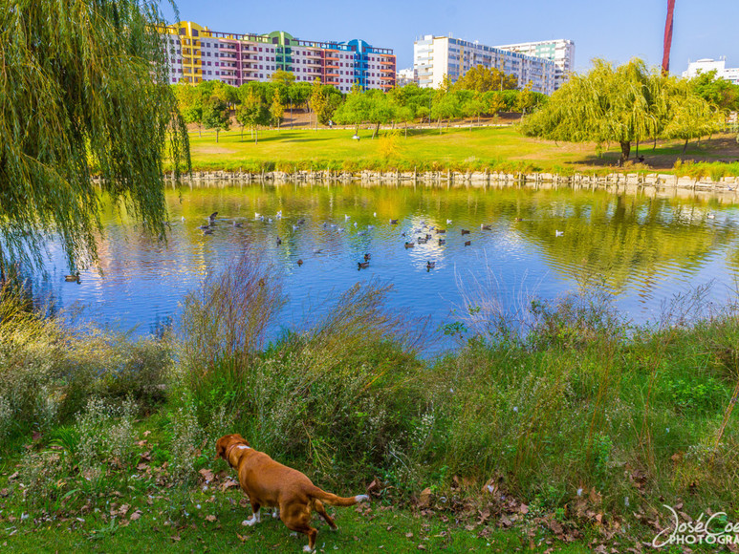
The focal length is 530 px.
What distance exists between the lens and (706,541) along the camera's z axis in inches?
189

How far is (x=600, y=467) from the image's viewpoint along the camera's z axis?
5512 millimetres

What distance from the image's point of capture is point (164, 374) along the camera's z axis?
7.95 metres

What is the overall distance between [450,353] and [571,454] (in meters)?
4.57

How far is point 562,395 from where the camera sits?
6.35 metres

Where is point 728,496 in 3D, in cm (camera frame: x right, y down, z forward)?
(348, 212, 525)

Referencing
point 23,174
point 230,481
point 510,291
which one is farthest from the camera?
point 510,291

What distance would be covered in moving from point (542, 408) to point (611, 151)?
67.3 meters

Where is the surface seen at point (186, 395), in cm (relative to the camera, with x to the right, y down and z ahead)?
(-239, 156, 688)

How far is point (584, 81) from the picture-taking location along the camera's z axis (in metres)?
52.9

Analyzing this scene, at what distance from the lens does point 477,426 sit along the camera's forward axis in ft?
19.9

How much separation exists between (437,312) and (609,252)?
11.9 meters

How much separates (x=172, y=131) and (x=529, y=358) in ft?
31.8

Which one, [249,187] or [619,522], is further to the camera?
[249,187]

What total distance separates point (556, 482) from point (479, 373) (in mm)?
2617

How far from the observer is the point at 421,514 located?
5.31 metres

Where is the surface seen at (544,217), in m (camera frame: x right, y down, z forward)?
(10.75, -3.68, 33.02)

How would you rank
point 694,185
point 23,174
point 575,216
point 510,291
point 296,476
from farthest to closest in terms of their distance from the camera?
point 694,185 > point 575,216 > point 510,291 > point 23,174 > point 296,476

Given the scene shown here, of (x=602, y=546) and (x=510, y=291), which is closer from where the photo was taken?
(x=602, y=546)

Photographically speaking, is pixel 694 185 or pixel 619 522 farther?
pixel 694 185

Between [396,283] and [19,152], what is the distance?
12164mm

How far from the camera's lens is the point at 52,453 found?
5.70 metres

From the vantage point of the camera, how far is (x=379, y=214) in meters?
34.8
